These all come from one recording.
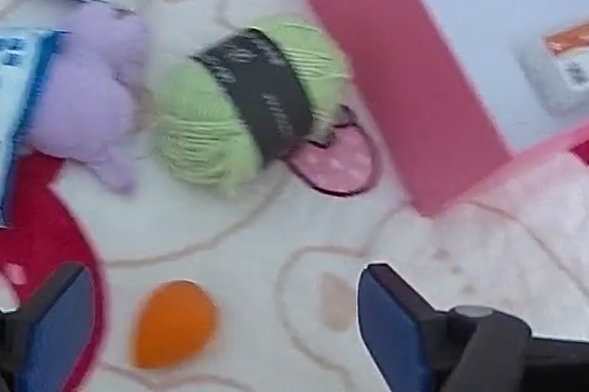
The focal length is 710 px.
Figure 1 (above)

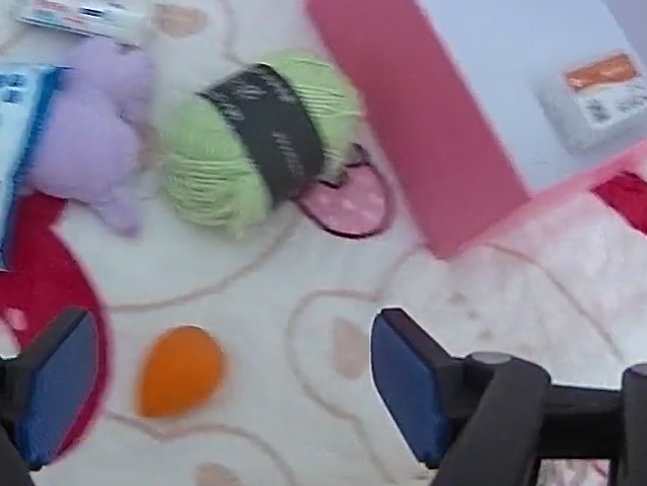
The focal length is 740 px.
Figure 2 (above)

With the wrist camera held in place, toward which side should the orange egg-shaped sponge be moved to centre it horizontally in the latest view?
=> right
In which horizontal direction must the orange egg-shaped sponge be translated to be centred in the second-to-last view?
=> right
